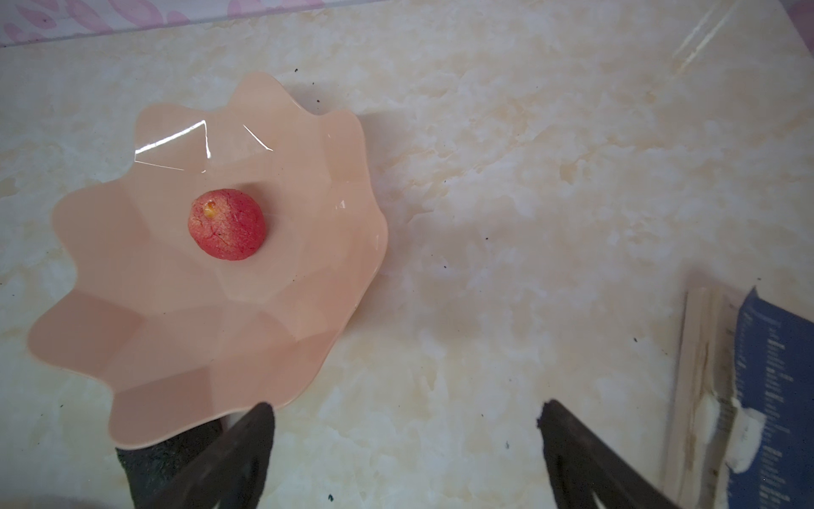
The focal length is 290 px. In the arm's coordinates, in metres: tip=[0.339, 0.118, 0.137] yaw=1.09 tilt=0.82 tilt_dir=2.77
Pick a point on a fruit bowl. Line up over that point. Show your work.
Fruit bowl: at (202, 334)
Going straight down, the gripper lands at: (421, 388)
Error right in the picture ≈ -0.168 m
Error up in the picture ≈ 0.037 m
Picture right, in the arm's axes = (cos(yaw), sin(yaw)) = (cos(1.09), sin(1.09)) = (0.462, 0.887)
Picture up, in the arm's axes = (-sin(yaw), cos(yaw)) = (-0.887, 0.462)
Move = error right · picture right + error up · picture up = -0.168 · (0.462, 0.887) + 0.037 · (-0.887, 0.462) = (-0.110, -0.132) m
Target = tip + move = (0.339, 0.118) + (-0.110, -0.132) = (0.229, -0.014) m
Length of the move = √((-0.110)² + (-0.132)²) = 0.172 m
Lined up to begin with (within 0.02 m)? 0.172 ≥ 0.02, so no
